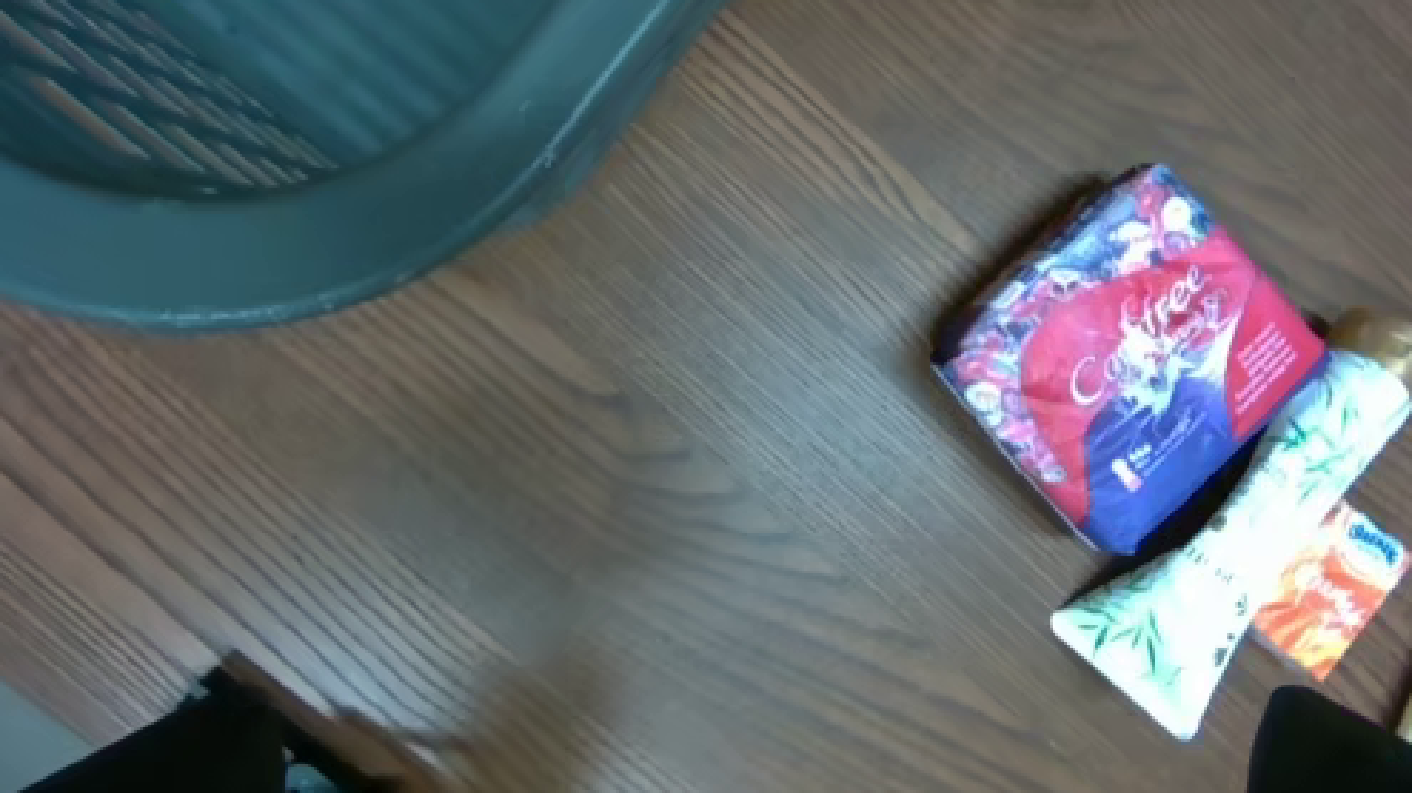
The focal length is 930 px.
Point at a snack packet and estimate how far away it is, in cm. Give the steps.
Location: (1353, 563)
Edges: (1281, 655), (1378, 528)
Span in the image = sqrt((1378 - 1281)**2 + (655 - 528)**2) = 160 px
Physical span ~ 7.4 cm
Distance = focal length * physical span / span in the image = 930 * 7.4 / 160 = 43.0 cm
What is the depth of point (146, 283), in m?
0.18
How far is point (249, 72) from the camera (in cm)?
39.0
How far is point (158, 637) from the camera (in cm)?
39.4
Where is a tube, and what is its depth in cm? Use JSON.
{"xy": [1156, 626], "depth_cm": 40.3}
